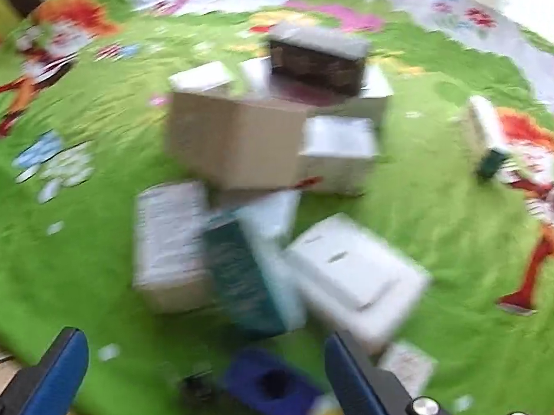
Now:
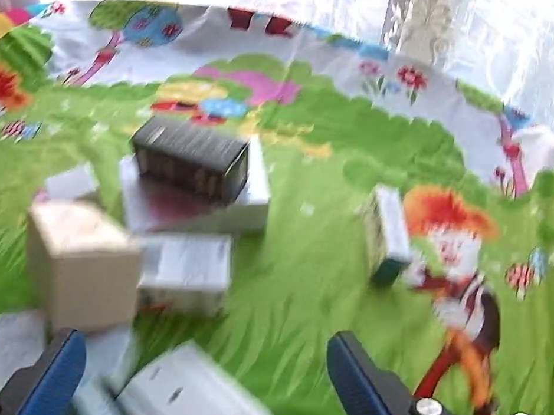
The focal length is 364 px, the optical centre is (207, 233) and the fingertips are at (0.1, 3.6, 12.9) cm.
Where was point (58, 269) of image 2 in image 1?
[241, 118]
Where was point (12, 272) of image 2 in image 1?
[139, 164]
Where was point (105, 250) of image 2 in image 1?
[279, 107]
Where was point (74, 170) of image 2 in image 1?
[202, 67]
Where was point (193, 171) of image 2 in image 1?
[328, 63]
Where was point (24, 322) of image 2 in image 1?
[175, 193]
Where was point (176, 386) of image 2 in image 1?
[335, 250]
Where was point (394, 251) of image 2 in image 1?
[496, 145]
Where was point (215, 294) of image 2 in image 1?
[362, 164]
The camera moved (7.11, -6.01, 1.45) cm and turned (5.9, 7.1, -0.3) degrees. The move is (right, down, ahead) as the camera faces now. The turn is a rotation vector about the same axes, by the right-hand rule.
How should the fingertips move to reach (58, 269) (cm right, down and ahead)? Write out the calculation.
Same point in image 1: (241, 118)
Lens distortion: too large to triangulate
Depth by eye ≈ 17.1 cm
Right of the camera ≈ -7.5 cm
Down from the camera ≈ 1.8 cm
From the fingertips = (right, down, depth) − fingertips = (-7.5, 1.8, 17.1) − (0.1, 3.6, 12.9) = (-7.6, -1.8, 4.2) cm
Between the fingers? no
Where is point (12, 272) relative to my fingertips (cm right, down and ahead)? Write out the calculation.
Same point in image 1: (139, 164)
Lens distortion: too large to triangulate
Depth by eye ≈ 27.7 cm
Right of the camera ≈ -16.6 cm
Down from the camera ≈ 3.3 cm
From the fingertips = (right, down, depth) − fingertips = (-16.6, 3.3, 27.7) − (0.1, 3.6, 12.9) = (-16.7, -0.3, 14.8) cm
Between the fingers? no
